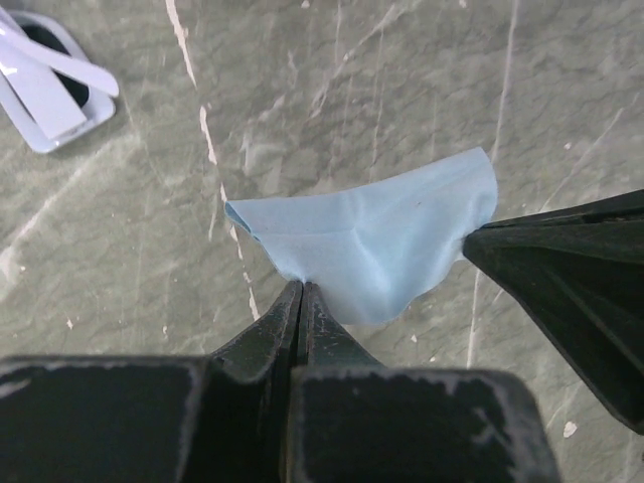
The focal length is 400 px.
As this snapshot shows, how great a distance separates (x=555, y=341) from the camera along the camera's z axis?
130mm

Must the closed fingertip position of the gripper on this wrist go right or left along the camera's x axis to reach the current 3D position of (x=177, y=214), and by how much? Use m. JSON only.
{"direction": "left", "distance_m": 0.077}

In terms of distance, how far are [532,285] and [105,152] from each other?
0.670ft

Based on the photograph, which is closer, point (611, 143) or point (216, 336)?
point (216, 336)

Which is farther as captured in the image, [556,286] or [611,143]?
[611,143]

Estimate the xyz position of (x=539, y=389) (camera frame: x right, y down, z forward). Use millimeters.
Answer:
(139, 92, 247)

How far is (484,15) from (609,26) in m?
0.086

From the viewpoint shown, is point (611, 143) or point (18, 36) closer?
point (18, 36)

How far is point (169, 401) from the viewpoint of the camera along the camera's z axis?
32 millimetres

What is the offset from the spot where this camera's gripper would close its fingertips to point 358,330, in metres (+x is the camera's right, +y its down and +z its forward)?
(0.020, 0.031, 0.076)

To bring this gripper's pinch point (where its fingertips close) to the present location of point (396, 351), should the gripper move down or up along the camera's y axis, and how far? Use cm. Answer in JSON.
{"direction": "down", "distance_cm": 4.4}

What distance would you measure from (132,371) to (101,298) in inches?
7.73

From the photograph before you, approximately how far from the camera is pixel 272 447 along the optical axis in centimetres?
6.2

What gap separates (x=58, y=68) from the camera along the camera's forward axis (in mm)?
173

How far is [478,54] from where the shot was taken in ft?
0.762

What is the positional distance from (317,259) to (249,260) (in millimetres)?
69

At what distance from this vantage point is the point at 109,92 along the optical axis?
0.180m

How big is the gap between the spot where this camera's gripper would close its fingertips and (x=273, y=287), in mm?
74

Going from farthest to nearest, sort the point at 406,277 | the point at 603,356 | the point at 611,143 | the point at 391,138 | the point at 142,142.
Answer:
the point at 611,143, the point at 391,138, the point at 142,142, the point at 406,277, the point at 603,356

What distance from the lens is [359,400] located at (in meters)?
0.032

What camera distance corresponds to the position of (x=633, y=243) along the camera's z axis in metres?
0.092

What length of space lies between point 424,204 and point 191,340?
14.0 centimetres

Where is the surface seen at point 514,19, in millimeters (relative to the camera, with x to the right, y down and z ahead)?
(117, -135, 235)

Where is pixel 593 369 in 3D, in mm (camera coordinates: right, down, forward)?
(84, 39, 120)

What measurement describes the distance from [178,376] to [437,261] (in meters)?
0.145

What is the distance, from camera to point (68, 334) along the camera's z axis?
201 mm

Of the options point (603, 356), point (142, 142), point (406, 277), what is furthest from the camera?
point (142, 142)
